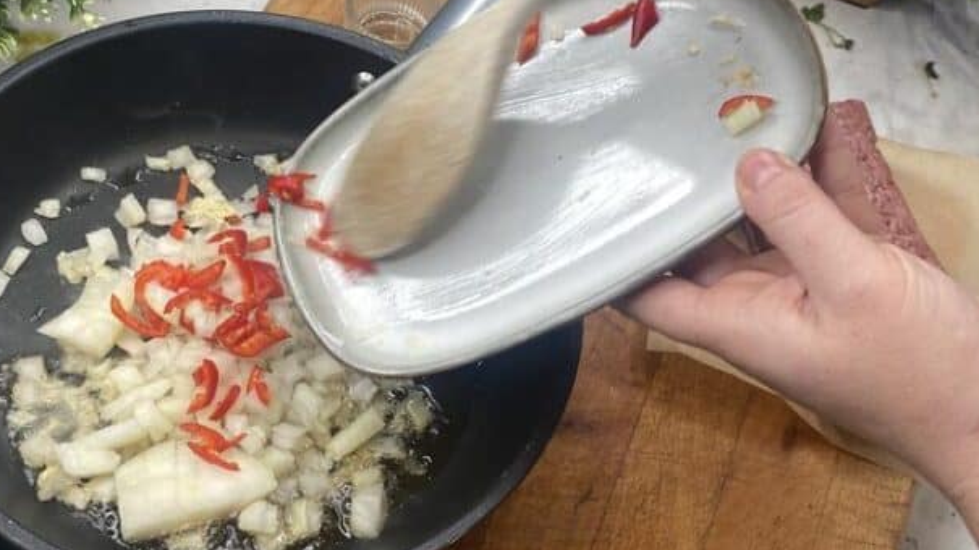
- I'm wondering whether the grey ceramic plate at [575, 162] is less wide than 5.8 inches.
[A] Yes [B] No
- [A]
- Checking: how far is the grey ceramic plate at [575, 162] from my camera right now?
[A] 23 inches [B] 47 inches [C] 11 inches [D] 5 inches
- [A]
